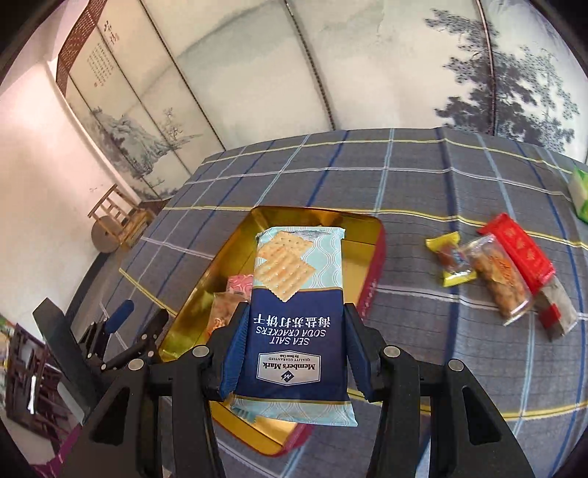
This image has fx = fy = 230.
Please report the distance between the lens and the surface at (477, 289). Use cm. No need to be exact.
18 centimeters
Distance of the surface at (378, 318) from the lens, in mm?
203 millimeters
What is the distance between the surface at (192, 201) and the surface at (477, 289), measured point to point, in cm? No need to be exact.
57 centimeters
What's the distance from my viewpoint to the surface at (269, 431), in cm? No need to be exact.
16 centimeters
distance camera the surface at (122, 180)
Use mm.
1652 millimeters
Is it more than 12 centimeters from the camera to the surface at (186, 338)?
yes
